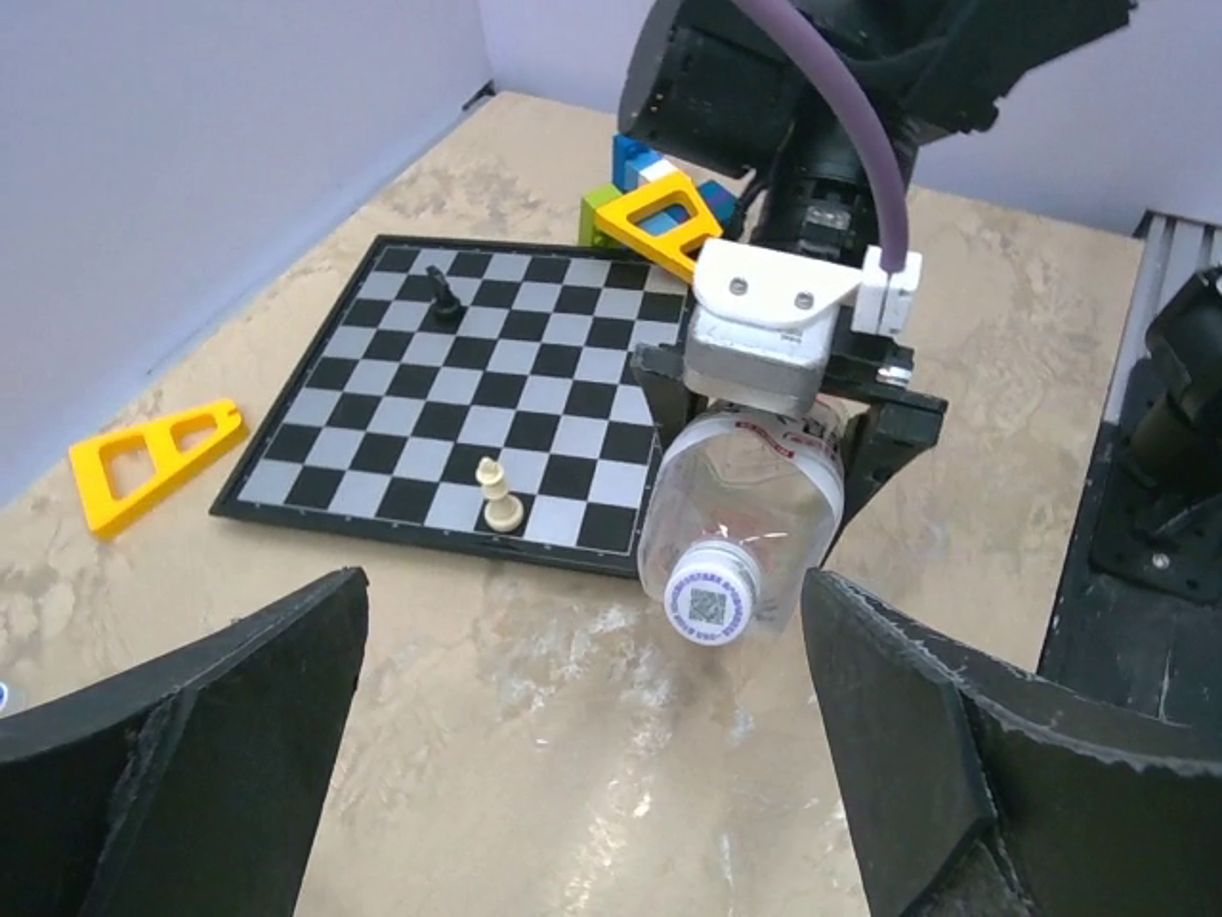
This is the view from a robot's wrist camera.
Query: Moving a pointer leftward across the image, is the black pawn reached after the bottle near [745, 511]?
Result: yes
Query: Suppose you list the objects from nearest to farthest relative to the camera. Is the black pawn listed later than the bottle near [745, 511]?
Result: yes
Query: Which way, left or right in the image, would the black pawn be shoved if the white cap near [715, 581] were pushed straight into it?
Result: left
